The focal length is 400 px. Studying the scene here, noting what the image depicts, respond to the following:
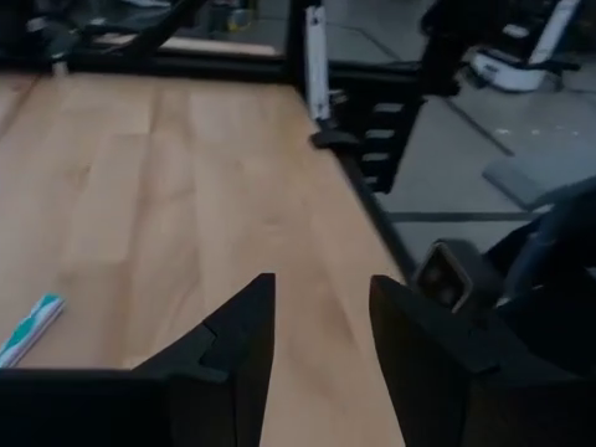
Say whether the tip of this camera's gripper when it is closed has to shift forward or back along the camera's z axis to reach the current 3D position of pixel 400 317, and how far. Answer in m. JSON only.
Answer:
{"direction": "back", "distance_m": 0.026}

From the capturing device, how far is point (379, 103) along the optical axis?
620 mm

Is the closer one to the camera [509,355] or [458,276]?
[509,355]

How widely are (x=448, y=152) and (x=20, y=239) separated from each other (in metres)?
2.30

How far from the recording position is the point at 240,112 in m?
0.49

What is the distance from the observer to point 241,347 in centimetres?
6.5

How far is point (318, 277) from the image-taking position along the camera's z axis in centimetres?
29.3

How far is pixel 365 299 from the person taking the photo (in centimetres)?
28.4

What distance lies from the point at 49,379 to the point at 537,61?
3.93m

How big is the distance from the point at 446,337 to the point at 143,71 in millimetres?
555

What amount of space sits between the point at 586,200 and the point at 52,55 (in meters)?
0.67

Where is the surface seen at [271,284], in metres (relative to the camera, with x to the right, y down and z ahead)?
(-0.007, 0.015, 0.098)

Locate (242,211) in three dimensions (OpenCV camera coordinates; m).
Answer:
(-0.047, -0.010, 0.339)

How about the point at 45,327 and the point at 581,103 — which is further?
the point at 581,103

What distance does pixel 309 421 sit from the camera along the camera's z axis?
8.28 inches

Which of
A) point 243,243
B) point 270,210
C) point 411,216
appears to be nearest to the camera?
point 243,243

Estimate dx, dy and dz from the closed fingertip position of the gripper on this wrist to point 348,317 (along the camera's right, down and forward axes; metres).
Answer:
(0.025, 0.043, 0.160)

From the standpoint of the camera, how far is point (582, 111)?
327.2cm

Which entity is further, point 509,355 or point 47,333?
point 47,333

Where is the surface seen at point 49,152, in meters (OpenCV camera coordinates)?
(-0.227, -0.065, 0.361)

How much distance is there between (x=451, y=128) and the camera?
8.418ft

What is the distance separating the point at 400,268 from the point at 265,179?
0.15 meters

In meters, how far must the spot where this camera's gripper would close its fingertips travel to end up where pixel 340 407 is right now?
0.14

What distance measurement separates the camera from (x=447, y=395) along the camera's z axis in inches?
2.58

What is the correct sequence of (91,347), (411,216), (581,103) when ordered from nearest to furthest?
(91,347) < (411,216) < (581,103)

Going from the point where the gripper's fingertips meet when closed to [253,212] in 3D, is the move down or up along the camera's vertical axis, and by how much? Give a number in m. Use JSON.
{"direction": "up", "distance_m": 0.029}

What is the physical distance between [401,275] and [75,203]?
26.2cm
